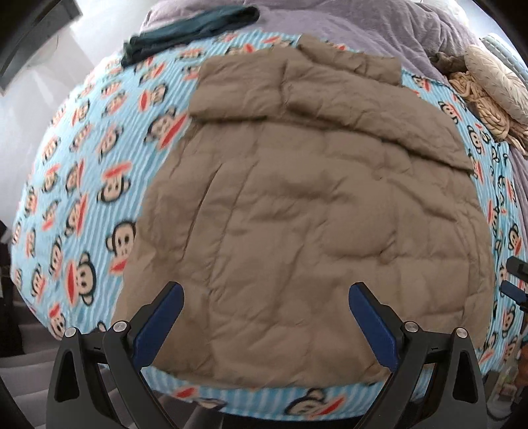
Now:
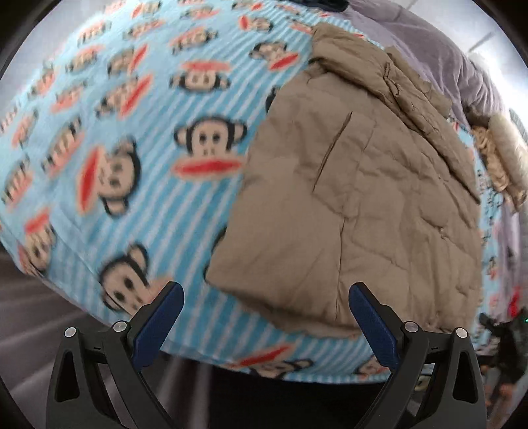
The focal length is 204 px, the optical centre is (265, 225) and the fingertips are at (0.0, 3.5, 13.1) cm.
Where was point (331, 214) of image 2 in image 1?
[197, 288]
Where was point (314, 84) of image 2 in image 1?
[186, 151]
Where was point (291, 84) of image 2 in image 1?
[161, 168]
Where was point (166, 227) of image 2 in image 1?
[111, 309]
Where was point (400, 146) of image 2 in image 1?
[282, 176]
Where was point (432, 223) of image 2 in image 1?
[354, 256]
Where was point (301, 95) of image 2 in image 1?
[159, 183]
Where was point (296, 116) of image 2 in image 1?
[155, 209]
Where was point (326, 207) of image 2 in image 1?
[192, 282]
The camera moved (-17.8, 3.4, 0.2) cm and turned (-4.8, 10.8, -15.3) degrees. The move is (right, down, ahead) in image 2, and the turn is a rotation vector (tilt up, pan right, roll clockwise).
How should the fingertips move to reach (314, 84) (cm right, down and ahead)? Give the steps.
In image 1: (186, 151)
Lens distortion: too large to triangulate
Depth by eye ~ 20.5 cm
Right of the camera ~ 6.1 cm
Down from the camera ~ -17.6 cm
From the fingertips = (right, down, depth) - fingertips = (6.1, -17.6, 20.5) - (0.0, 3.5, 13.1) = (6.1, -21.1, 7.4) cm
Between the fingers? no
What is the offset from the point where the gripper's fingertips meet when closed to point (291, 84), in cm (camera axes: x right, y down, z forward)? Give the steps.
In image 1: (161, 168)
Lens distortion: too large to triangulate
Depth by eye ~ 19.3 cm
Right of the camera ~ 3.0 cm
Down from the camera ~ -16.3 cm
From the fingertips = (right, down, depth) - fingertips = (3.0, -16.3, 19.3) - (0.0, 3.5, 13.1) = (3.0, -19.8, 6.2) cm
Between the fingers? no
